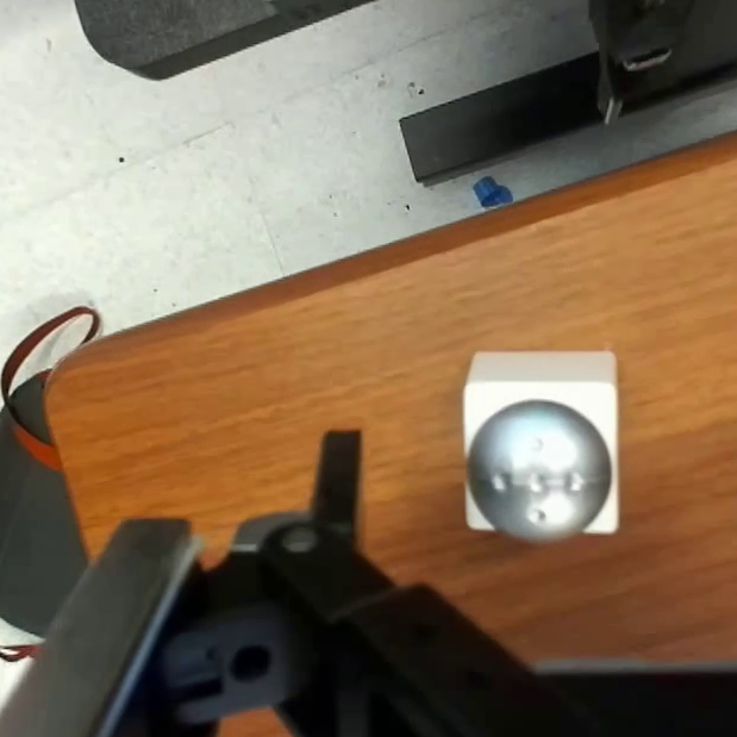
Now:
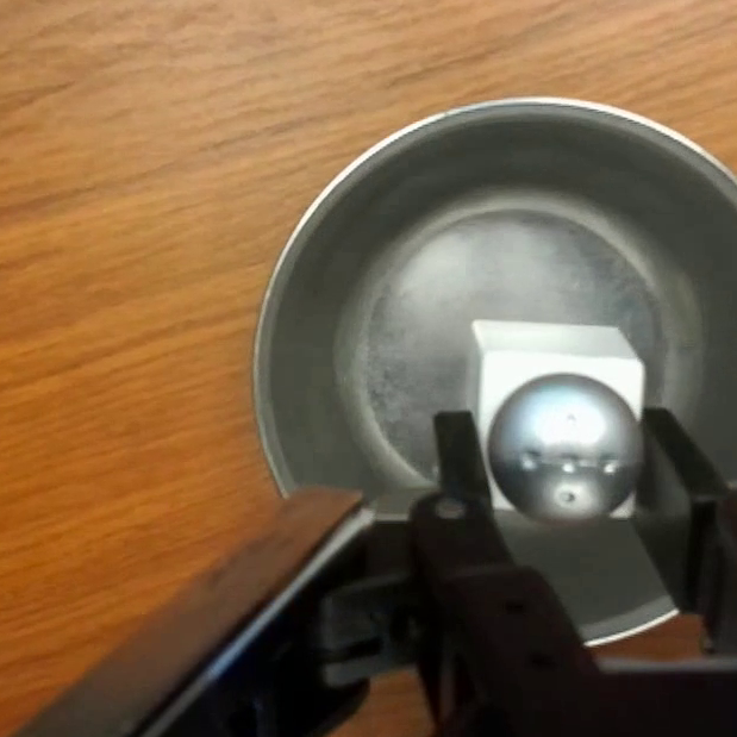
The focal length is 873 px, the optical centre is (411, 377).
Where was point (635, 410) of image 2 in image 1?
moved
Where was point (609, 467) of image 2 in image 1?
moved
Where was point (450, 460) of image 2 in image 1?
on the gripper
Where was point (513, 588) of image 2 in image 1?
on the gripper
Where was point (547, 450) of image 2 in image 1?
moved
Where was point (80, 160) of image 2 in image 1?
hidden
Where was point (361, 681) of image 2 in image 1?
on the gripper
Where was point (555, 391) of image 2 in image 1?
moved
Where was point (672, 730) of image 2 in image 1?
on the gripper
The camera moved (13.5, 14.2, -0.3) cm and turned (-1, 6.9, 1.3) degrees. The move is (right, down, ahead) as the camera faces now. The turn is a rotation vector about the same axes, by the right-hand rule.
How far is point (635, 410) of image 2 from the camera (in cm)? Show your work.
Same point in image 1: it moved, so can't triangulate
Estimated depth ≈ 16.8 cm
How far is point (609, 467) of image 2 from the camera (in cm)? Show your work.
Same point in image 1: it moved, so can't triangulate
Estimated depth ≈ 15.8 cm
